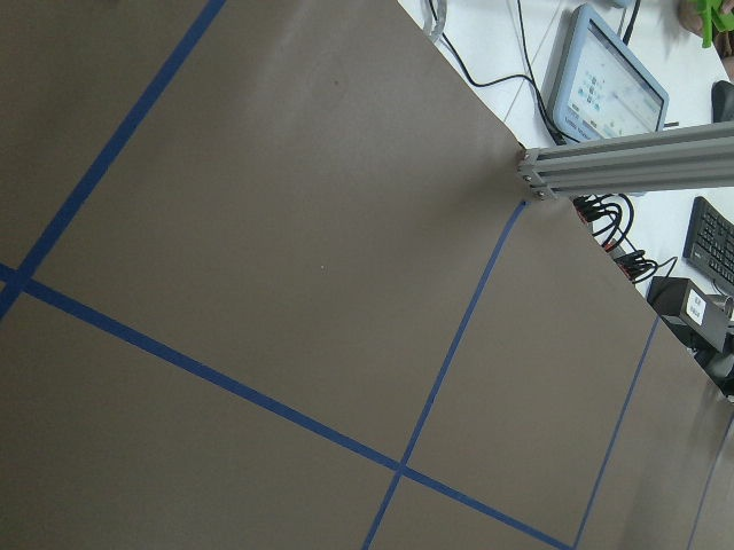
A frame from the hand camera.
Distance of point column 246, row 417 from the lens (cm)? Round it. ~47 cm
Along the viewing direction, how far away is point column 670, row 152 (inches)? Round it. ~20 in
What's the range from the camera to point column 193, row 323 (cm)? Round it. ~43 cm
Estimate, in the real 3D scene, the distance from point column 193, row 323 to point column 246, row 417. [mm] ~98 mm
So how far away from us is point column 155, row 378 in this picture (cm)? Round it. ~42 cm
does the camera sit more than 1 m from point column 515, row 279 no
